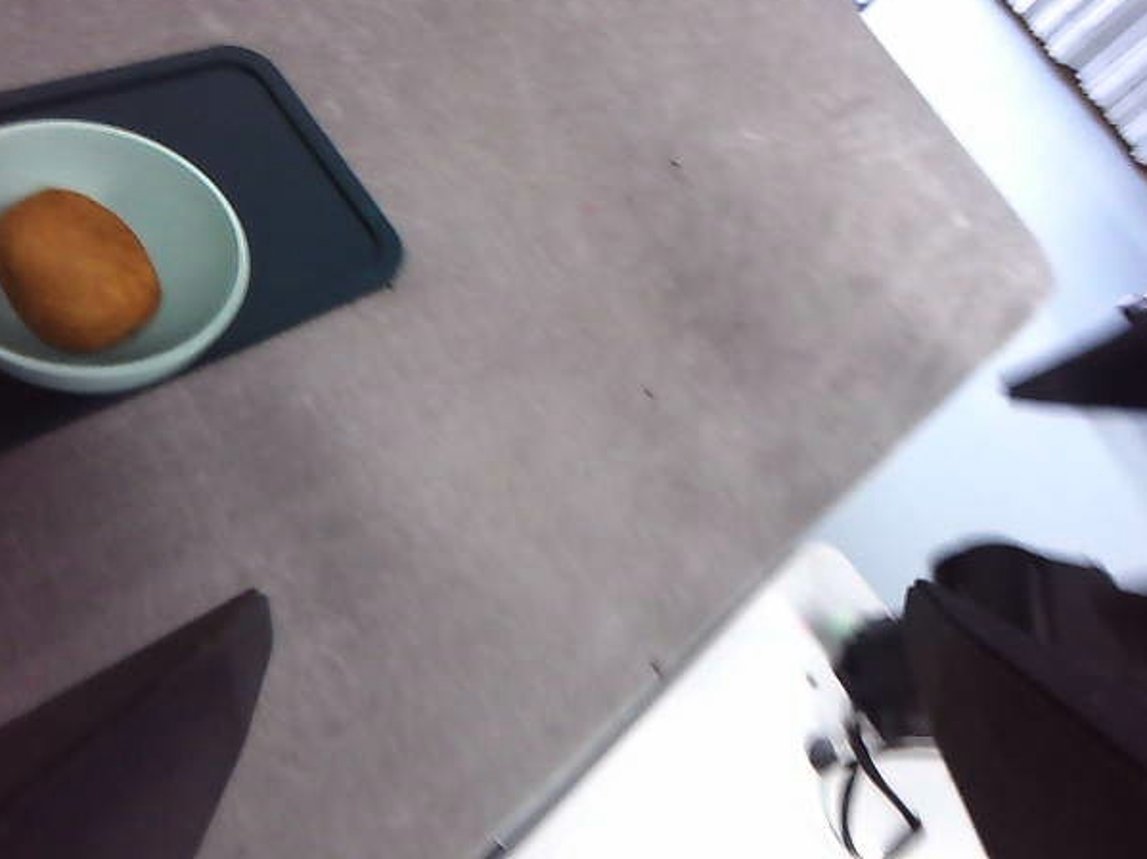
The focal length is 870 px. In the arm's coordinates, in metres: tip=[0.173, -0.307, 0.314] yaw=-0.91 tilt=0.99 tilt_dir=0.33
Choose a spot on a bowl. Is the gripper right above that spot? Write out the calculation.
Bowl: pixel (179, 213)
Going straight down, the gripper lands at: (273, 824)
Gap right in the picture ≈ -0.094 m
Gap up in the picture ≈ 0.245 m
Picture right, in the arm's axes = (cos(yaw), sin(yaw)) = (cos(-0.91), sin(-0.91)) = (0.614, -0.790)
Picture up, in the arm's axes = (-sin(yaw), cos(yaw)) = (0.790, 0.614)
Move = gap right × picture right + gap up × picture up = -0.094 × (0.614, -0.790) + 0.245 × (0.790, 0.614) = (0.136, 0.225) m
New position = tip + move = (0.173, -0.307) + (0.136, 0.225) = (0.309, -0.082) m
Length of the move = √(0.136² + 0.225²) = 0.263 m
Lined up (within 0.02 m)? 0.263 ≥ 0.02, so no
